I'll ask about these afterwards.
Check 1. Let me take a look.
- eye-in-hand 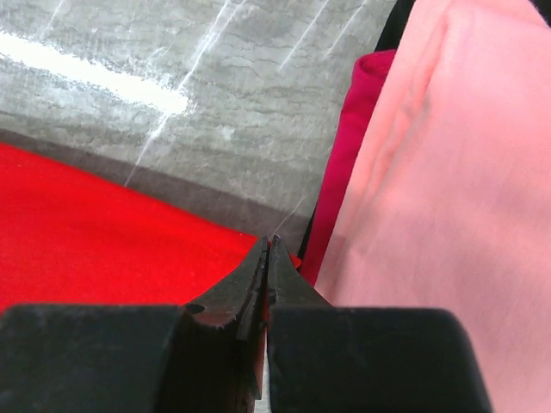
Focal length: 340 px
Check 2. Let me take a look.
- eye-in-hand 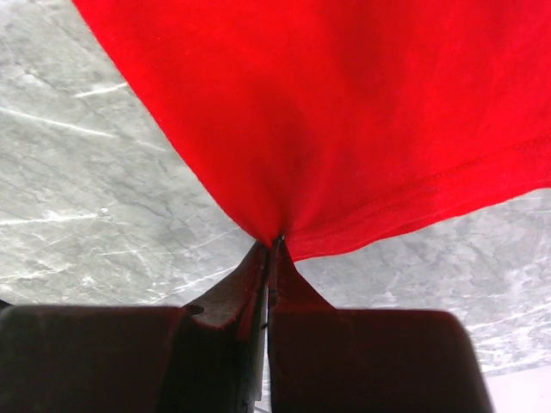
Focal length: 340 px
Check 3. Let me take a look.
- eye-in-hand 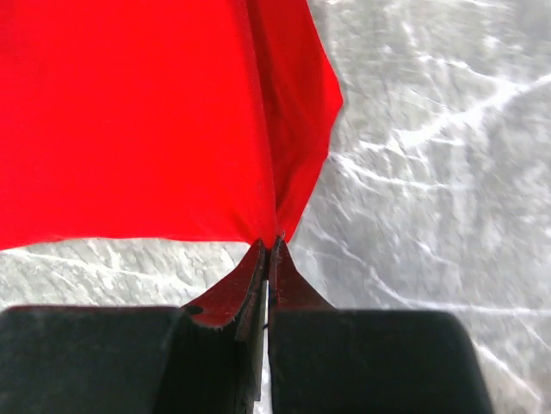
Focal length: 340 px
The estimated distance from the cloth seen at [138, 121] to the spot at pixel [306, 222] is 104 mm.
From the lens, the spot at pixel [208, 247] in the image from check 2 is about 150 mm away.
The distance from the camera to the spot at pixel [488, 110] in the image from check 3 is 159 mm.
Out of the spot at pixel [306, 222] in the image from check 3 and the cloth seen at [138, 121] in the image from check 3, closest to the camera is the cloth seen at [138, 121] in the image from check 3.
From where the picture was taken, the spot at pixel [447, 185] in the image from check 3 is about 177 mm away.
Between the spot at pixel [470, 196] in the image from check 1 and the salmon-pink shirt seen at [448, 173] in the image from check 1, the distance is 15 mm.
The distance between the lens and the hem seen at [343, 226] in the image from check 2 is 144 mm.
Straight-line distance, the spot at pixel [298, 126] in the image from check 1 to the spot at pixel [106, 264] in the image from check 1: 142 mm.
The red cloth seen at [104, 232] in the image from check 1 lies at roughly 200 mm from the camera.
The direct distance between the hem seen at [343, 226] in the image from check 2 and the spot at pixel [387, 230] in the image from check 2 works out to 19 mm.
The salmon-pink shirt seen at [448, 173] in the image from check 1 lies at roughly 142 mm from the camera.
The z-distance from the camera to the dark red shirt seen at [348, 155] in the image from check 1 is 187 mm.
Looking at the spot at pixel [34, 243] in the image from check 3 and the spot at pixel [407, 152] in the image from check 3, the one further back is the spot at pixel [34, 243] in the image from check 3.
